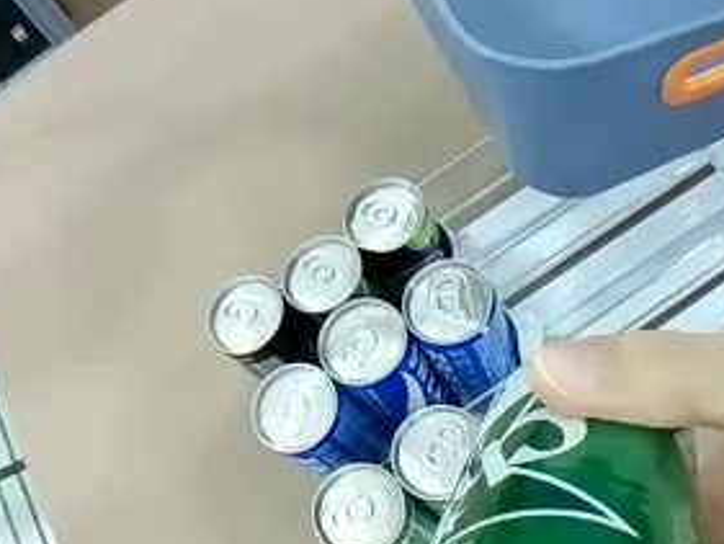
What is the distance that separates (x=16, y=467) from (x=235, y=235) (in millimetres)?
332

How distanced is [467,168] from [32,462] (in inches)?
16.73

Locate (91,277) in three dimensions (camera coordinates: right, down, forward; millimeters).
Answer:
(-236, 0, 787)

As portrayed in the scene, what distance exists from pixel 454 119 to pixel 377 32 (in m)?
0.127

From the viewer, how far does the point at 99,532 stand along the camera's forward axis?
0.682m

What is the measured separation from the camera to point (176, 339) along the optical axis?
2.402ft

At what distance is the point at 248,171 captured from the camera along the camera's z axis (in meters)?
0.780

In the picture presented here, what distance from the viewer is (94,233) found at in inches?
31.75

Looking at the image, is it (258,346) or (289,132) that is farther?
(289,132)

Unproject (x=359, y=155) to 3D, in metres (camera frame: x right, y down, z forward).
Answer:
(-0.003, -0.094, 0.752)

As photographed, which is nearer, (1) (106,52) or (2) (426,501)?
(2) (426,501)

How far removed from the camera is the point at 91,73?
0.897 metres

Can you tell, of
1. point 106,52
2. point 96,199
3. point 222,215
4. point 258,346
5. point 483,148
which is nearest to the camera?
point 258,346

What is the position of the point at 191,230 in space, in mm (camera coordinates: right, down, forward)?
(-143, -36, 773)

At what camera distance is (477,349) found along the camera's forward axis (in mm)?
518

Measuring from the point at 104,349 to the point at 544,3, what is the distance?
0.489 m

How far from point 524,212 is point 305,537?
28.4 cm

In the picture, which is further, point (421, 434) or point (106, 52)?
point (106, 52)

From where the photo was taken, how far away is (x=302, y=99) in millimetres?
797

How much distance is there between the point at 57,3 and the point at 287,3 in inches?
50.56

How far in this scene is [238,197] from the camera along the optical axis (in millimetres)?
772

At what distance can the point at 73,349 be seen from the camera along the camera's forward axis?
762 mm

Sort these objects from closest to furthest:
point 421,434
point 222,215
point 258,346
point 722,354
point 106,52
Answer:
point 722,354 → point 421,434 → point 258,346 → point 222,215 → point 106,52
